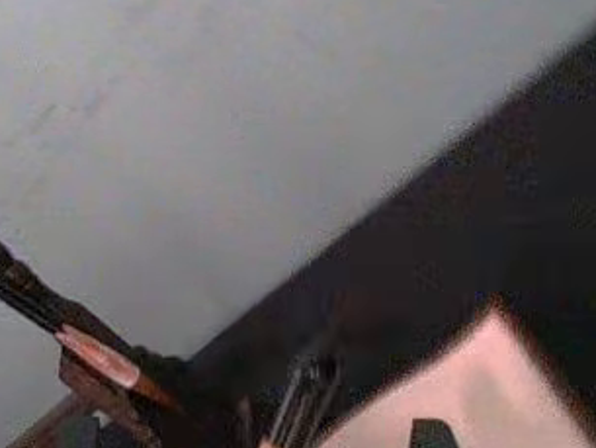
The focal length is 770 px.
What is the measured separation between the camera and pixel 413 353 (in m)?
0.371

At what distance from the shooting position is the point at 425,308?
38.9 centimetres

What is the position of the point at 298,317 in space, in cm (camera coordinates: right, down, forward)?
(-0.1, 5.5, 46.1)

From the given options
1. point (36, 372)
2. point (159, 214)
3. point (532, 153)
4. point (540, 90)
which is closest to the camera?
point (532, 153)

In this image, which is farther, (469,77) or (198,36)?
(469,77)

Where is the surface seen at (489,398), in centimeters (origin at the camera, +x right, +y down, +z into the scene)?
(7.6, 7.0, 32.0)

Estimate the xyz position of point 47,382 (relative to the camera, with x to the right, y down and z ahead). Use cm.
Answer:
(-17.3, 10.9, 52.0)

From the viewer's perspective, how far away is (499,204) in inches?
15.85

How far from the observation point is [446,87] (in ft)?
1.516

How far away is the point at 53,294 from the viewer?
1.003 feet

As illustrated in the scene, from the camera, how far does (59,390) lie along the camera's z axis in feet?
1.716

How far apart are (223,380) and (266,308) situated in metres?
0.054

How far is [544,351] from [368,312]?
0.374 ft

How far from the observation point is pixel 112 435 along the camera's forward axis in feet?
1.220

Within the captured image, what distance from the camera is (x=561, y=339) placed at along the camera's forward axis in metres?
0.320

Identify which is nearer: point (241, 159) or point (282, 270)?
point (241, 159)

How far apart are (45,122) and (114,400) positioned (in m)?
0.188

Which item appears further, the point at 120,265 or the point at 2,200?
the point at 120,265

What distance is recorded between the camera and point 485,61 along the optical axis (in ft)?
1.505

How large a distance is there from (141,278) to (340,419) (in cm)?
18.0

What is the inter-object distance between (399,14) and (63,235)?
0.793 ft

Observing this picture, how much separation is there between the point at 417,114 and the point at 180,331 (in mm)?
209

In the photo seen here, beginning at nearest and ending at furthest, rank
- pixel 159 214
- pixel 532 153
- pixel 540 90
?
pixel 532 153
pixel 540 90
pixel 159 214
